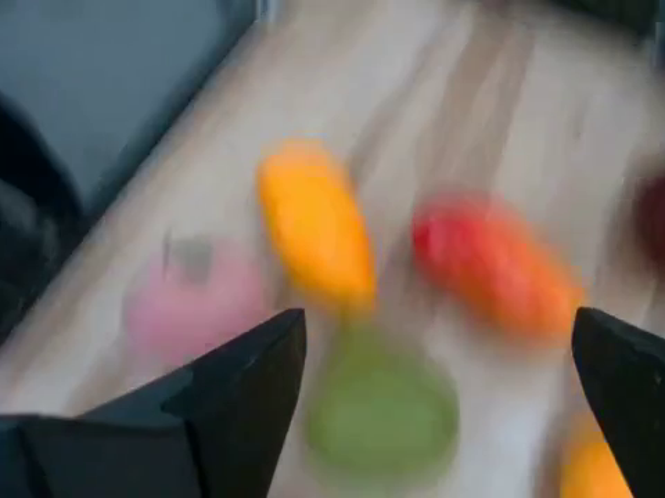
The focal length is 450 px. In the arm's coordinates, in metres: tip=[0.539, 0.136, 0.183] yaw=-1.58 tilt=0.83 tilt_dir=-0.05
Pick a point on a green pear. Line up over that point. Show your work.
Green pear: pixel (381, 412)
Going straight down, the gripper lands at: (396, 418)
Offset right in the picture: about -0.009 m
Offset up in the picture: about 0.003 m
Picture right, in the arm's axes = (cos(yaw), sin(yaw)) = (cos(-1.58), sin(-1.58)) = (-0.009, -1.000)
Picture up, in the arm's axes = (-sin(yaw), cos(yaw)) = (1.000, -0.009)
Move = offset right * picture right + offset up * picture up = -0.009 * (-0.009, -1.000) + 0.003 * (1.000, -0.009) = (0.003, 0.009) m
Target = tip + move = (0.539, 0.136) + (0.003, 0.009) = (0.542, 0.145) m
Distance to move = sqrt(0.003^2 + 0.009^2) = 0.009 m
Lined up already (within 0.02 m)? 0.009 < 0.02, so yes
